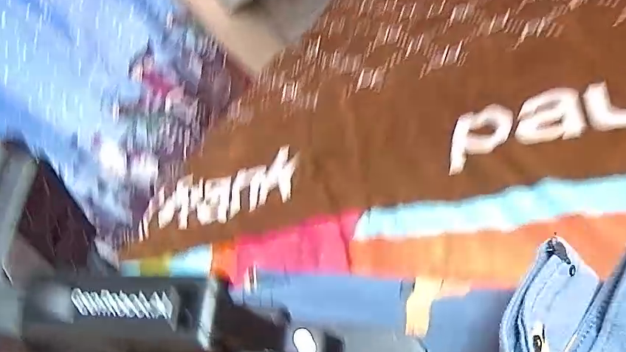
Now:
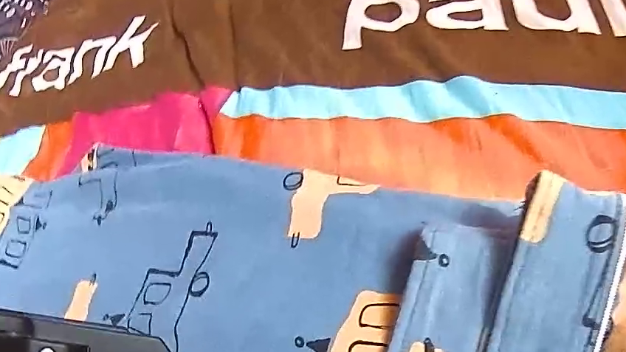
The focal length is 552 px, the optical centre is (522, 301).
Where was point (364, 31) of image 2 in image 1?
[466, 153]
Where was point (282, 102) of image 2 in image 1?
[401, 220]
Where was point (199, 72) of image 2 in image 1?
[335, 201]
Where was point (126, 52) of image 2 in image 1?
[276, 187]
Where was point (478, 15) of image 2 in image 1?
[560, 121]
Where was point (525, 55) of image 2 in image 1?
[598, 154]
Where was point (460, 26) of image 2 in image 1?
[544, 138]
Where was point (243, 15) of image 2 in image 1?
[369, 146]
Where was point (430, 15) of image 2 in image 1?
[520, 128]
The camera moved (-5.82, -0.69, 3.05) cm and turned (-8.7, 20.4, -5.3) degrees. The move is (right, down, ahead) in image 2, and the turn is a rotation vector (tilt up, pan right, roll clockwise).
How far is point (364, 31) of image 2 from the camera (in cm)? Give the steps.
In image 1: (466, 153)
Lens distortion: too large to triangulate
Estimated depth ≈ 29.1 cm
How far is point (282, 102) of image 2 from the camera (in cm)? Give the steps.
In image 1: (401, 220)
Lens distortion: too large to triangulate
Estimated depth ≈ 26.1 cm
